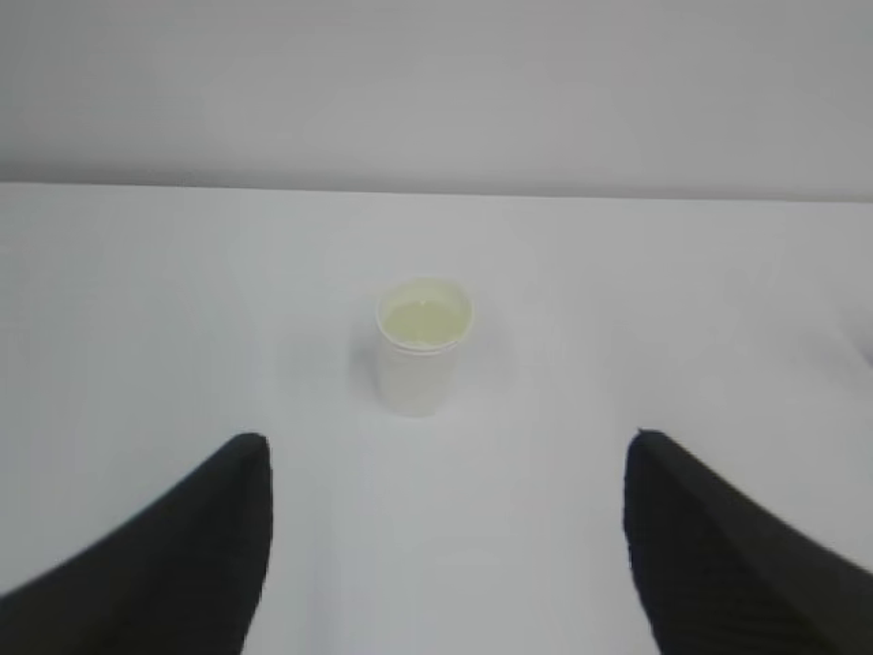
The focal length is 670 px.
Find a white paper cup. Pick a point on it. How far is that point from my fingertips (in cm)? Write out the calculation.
Where the fingertips would meet: at (449, 482), depth ≈ 12.0 cm
White paper cup: at (413, 369), depth ≈ 45.3 cm
Ahead = object depth - fingertip depth = 45.3 - 12.0 = 33.3 cm
Right of the fingertips ≈ -1.8 cm
Down from the fingertips ≈ 1.1 cm
Total distance = sqrt(ahead^2 + right^2 + down^2) = sqrt(33.3^2 + (-1.8)^2 + 1.1^2) = 33.4 cm
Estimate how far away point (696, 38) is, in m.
0.646
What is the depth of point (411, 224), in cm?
66.8
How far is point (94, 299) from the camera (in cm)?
54.7
